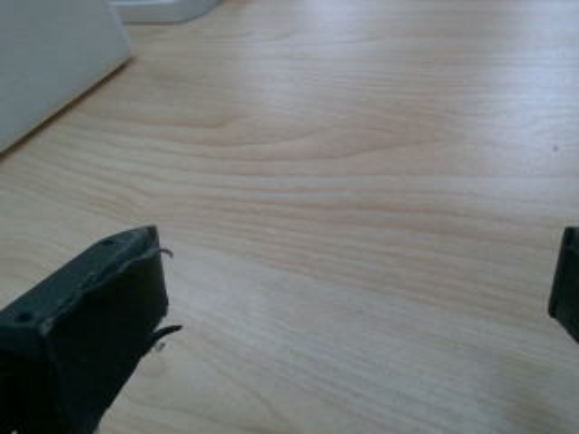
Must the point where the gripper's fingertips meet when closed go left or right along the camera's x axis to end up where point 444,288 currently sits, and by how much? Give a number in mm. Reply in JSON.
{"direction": "right", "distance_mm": 32}

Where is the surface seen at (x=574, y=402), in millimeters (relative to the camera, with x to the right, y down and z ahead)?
(75, 49, 96)

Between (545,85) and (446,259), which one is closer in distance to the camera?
(446,259)

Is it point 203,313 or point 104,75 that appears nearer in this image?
point 203,313

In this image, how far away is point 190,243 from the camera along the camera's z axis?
0.167m

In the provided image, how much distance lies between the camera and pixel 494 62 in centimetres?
20.2

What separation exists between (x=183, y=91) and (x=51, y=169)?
0.289 feet

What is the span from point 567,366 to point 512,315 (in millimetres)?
19

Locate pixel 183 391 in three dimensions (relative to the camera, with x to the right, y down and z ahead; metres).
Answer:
(-0.033, 0.054, 0.125)

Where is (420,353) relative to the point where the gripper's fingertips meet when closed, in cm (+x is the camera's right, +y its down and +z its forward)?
(2.0, 3.4, 0.3)

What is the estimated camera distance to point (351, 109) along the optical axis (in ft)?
0.665

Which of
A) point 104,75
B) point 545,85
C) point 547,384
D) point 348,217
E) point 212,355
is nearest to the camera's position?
point 547,384

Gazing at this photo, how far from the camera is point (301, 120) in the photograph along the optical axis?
0.207 m

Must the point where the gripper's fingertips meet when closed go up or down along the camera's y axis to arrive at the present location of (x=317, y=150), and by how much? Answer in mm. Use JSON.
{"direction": "up", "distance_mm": 38}

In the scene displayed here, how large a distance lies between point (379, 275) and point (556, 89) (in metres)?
0.134

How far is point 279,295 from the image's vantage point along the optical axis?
14.0 centimetres

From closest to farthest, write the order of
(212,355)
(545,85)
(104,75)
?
(212,355) < (545,85) < (104,75)

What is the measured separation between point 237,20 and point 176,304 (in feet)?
0.834

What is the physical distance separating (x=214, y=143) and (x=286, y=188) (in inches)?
2.28

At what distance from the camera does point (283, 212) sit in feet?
0.544

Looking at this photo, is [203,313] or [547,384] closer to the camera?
[547,384]

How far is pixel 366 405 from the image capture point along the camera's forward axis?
109 millimetres

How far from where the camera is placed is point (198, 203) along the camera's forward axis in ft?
0.599

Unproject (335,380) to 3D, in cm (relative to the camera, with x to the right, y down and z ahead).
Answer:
(1.4, 4.8, 11.6)

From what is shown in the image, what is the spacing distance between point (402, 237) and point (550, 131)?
86 millimetres

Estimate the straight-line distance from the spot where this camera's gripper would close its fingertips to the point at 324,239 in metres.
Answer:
0.041

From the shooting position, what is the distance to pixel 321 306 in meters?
0.133
